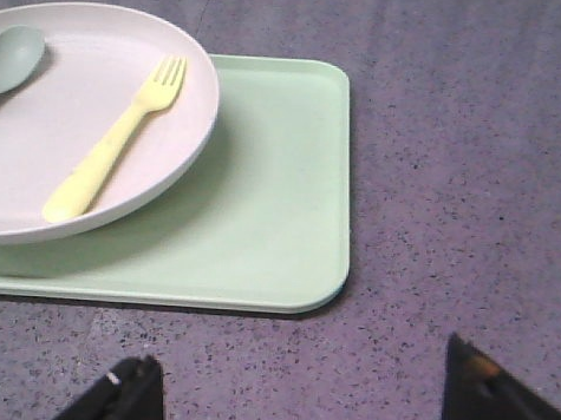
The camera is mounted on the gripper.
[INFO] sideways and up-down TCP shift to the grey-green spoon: 213 millimeters left / 44 millimeters up
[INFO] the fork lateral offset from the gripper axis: 139 millimeters left
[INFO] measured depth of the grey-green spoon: 446 millimeters
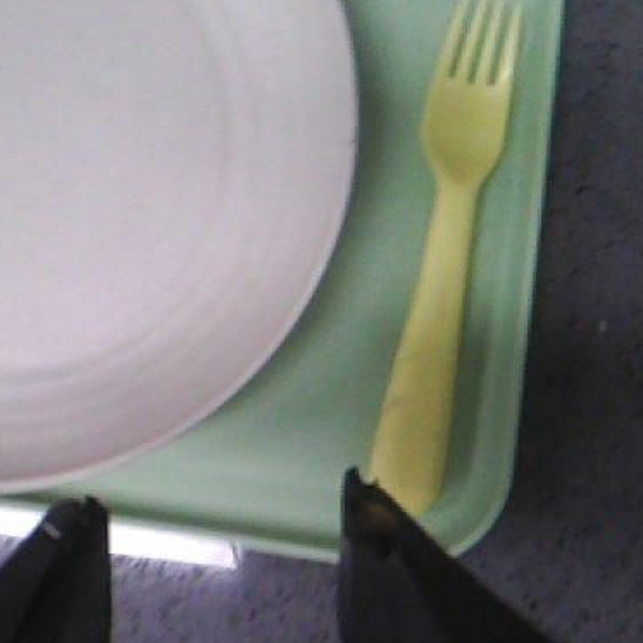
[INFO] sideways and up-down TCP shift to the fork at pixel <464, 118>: 76 millimeters right / 39 millimeters up
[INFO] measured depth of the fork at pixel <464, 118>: 263 millimeters
